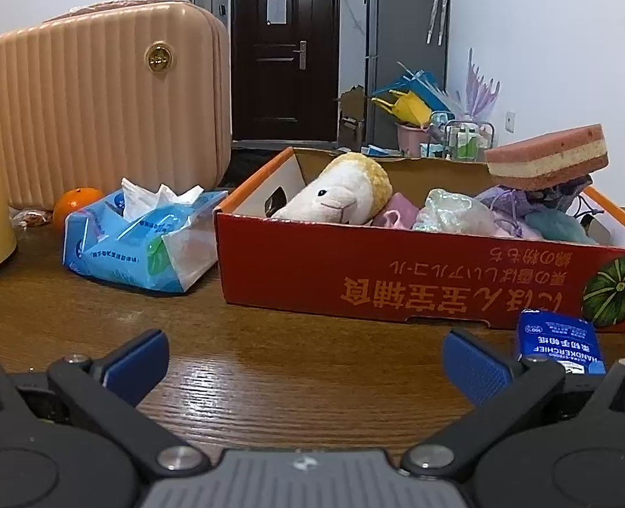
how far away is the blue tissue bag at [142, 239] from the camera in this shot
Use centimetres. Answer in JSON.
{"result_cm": 32}
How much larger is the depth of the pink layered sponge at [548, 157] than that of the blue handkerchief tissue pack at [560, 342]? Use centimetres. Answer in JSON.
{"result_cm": 4}
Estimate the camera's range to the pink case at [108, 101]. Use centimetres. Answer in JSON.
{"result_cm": 39}
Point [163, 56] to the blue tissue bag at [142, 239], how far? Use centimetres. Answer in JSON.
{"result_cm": 19}
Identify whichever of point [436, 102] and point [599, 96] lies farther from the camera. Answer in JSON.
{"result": "point [436, 102]"}
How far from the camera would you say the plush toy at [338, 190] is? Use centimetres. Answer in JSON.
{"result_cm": 29}
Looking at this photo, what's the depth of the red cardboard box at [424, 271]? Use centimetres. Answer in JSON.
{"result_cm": 27}
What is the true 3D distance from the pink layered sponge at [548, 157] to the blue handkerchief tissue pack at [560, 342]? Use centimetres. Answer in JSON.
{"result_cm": 13}
